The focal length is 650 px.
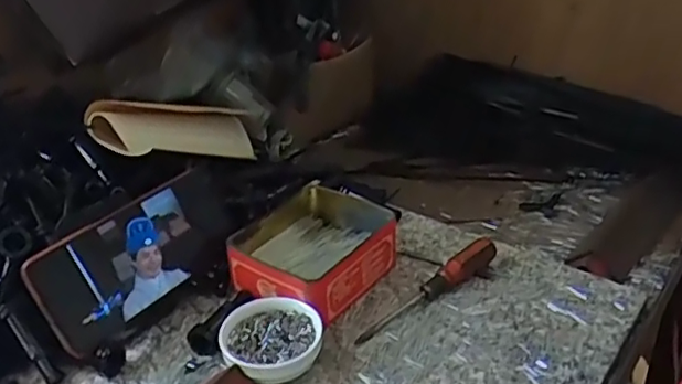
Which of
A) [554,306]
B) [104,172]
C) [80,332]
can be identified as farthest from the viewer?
[104,172]

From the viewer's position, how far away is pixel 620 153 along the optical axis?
73.1cm

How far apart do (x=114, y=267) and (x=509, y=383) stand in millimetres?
300

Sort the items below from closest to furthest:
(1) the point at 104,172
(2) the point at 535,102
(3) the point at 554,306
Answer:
1. (3) the point at 554,306
2. (1) the point at 104,172
3. (2) the point at 535,102

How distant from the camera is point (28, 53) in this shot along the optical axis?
645mm

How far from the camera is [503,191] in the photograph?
719mm

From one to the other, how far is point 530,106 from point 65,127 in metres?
0.532

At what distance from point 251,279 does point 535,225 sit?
0.315 metres

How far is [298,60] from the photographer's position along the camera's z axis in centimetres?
79.8

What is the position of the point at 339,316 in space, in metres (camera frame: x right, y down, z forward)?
(-0.001, 0.099, 0.515)

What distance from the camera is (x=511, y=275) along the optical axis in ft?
1.828

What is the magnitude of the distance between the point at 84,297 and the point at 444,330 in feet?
0.884

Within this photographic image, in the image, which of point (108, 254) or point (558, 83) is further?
point (558, 83)

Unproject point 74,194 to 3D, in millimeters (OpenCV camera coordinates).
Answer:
(-219, 2, 530)

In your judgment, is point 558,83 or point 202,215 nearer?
point 202,215

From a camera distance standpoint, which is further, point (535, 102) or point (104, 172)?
point (535, 102)

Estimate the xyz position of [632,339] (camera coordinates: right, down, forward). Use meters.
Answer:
(0.230, 0.116, 0.509)

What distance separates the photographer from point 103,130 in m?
0.593

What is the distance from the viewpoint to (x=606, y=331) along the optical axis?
49.0 cm

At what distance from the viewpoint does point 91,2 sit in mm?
580

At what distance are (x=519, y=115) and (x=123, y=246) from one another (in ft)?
1.699

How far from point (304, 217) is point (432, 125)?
1.236ft

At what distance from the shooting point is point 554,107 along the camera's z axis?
776 millimetres
